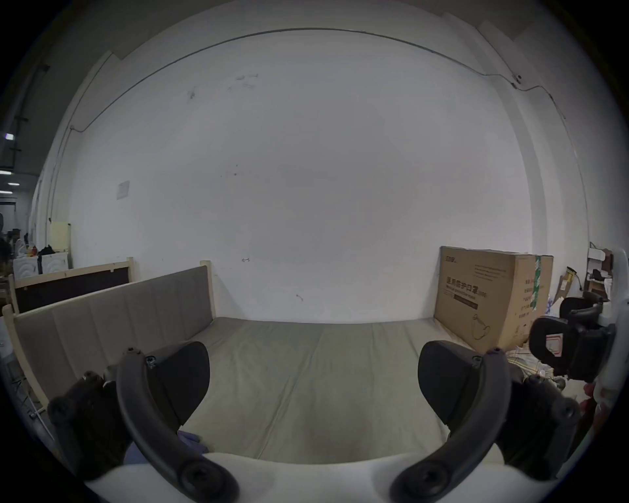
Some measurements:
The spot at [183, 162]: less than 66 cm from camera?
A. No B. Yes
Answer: A
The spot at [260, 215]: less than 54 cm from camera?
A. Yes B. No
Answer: B
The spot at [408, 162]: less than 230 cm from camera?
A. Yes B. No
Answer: A
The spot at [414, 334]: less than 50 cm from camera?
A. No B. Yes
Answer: A
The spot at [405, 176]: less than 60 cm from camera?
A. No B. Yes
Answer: A
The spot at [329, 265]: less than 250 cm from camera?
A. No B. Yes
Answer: B
